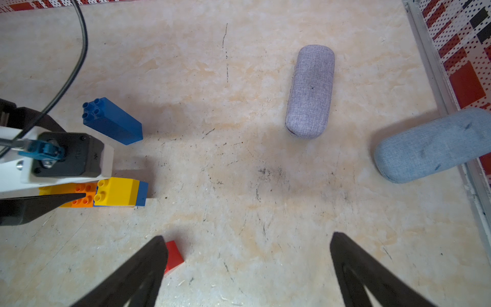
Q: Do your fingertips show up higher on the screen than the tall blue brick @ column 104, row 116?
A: no
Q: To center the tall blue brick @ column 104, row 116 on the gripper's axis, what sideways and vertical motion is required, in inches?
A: left 7.8 inches, then up 0.8 inches
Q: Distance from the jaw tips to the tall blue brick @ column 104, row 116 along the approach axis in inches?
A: 6.6 inches
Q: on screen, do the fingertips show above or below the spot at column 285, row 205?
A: below
